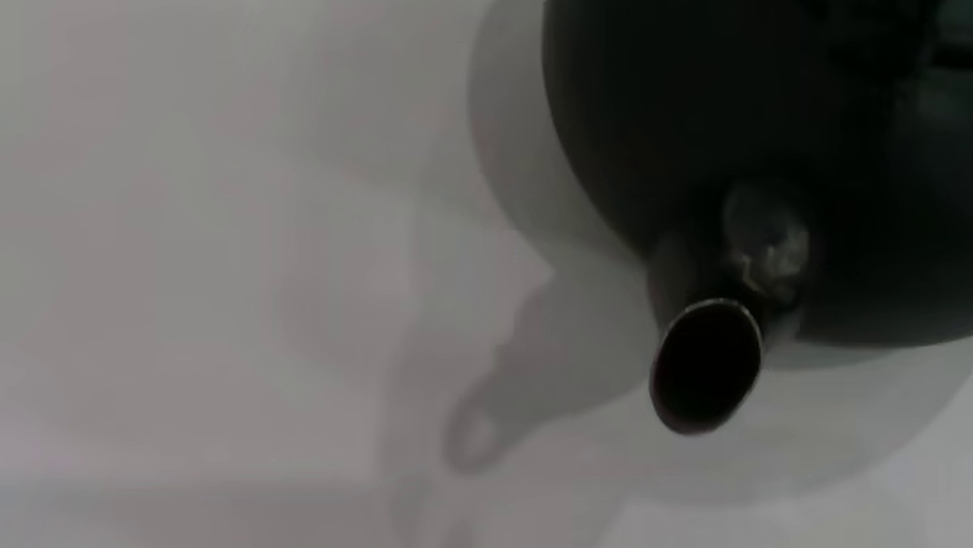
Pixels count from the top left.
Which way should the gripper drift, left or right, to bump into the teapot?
right
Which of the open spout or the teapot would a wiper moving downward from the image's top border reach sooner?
the teapot
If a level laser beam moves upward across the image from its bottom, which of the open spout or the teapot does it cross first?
the open spout
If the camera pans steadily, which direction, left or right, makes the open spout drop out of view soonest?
left
